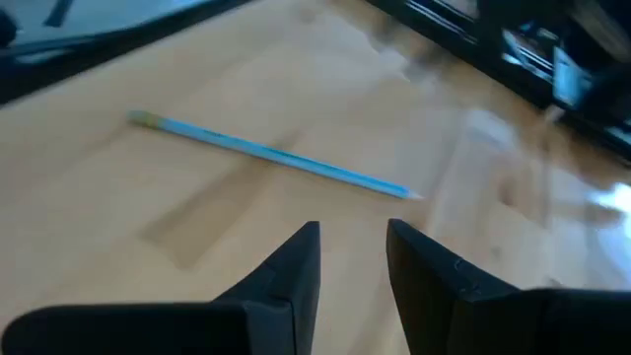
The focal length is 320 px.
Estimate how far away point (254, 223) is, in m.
0.168
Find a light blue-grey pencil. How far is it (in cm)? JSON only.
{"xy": [141, 117], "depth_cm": 18.5}
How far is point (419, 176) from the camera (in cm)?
22.7
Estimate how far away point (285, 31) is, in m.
0.284
